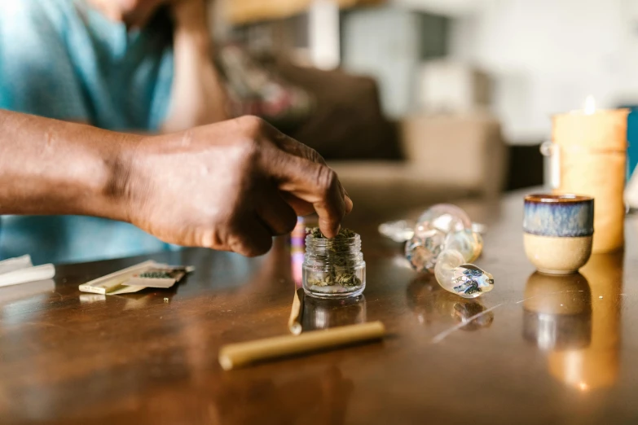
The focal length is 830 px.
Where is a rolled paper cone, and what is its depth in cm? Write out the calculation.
Location: (297, 344)
Opposite edges: (219, 357), (384, 328)
Size in pixels = √((384 − 219)² + (357 − 328)²) = 168 px
True size ≈ 9.8 cm
Distance from the camera = focal length × true size ÷ size in pixels = 830 × 9.8 ÷ 168 = 48.4 cm
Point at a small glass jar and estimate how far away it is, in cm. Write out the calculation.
Location: (333, 267)
Opposite edges: (304, 256), (365, 279)
Size in pixels = √((365 − 304)² + (279 − 256)²) = 65 px
True size ≈ 4.7 cm
Distance from the camera = focal length × true size ÷ size in pixels = 830 × 4.7 ÷ 65 = 60.0 cm
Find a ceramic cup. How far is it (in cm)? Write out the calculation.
Location: (558, 231)
Opposite edges: (557, 273), (559, 194)
Size in pixels = √((559 − 557)² + (273 − 194)²) = 79 px
True size ≈ 6.2 cm
Distance from the camera = focal length × true size ÷ size in pixels = 830 × 6.2 ÷ 79 = 65.1 cm
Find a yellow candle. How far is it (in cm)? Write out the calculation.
Location: (595, 168)
Opposite edges: (583, 111), (613, 251)
Size in pixels = √((613 − 583)² + (251 − 111)²) = 143 px
True size ≈ 12.9 cm
Distance from the camera = focal length × true size ÷ size in pixels = 830 × 12.9 ÷ 143 = 74.9 cm
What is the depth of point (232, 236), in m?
0.554
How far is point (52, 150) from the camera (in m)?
0.576
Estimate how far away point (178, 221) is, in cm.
55.9
